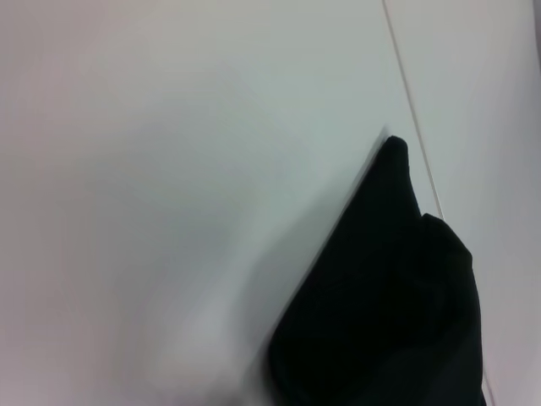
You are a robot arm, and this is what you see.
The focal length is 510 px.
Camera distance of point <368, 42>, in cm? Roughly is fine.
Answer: 29 cm
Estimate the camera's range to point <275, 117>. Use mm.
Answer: 208 mm
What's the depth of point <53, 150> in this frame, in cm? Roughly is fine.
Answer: 13 cm
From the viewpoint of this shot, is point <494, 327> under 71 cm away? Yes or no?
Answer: Yes
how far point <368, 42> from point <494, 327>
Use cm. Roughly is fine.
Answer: 32 cm
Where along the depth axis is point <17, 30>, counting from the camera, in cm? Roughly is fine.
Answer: 12 cm
